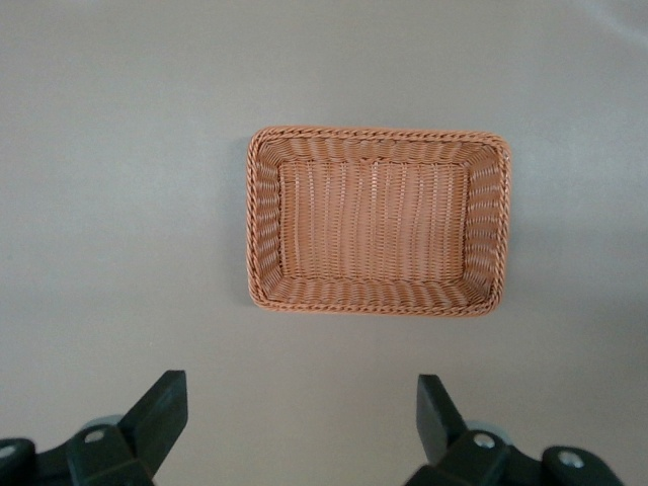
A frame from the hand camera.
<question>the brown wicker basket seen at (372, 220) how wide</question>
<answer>around 244 mm</answer>
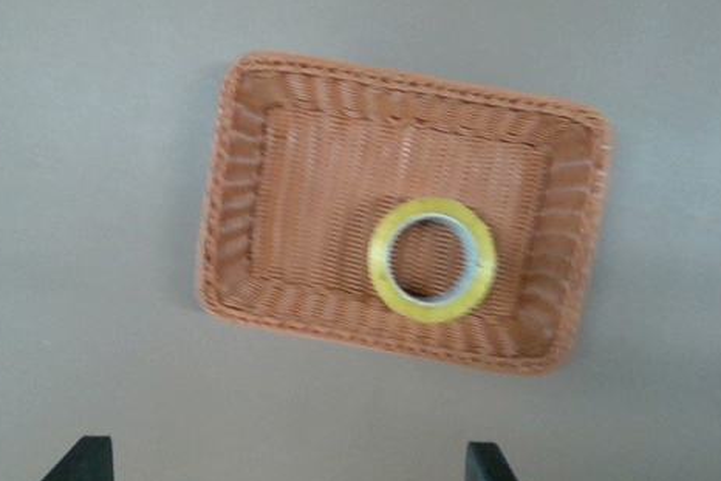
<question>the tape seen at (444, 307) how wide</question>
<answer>around 114 mm</answer>
